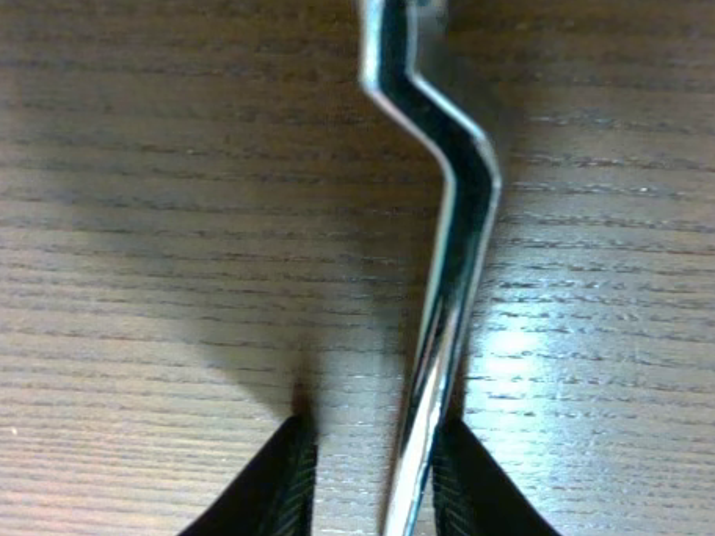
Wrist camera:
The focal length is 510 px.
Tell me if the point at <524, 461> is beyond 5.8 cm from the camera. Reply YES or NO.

YES

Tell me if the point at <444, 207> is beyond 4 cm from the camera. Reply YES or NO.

YES

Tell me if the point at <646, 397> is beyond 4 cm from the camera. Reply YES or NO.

YES

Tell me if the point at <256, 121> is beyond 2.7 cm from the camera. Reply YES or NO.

YES

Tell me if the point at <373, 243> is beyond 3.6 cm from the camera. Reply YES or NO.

YES

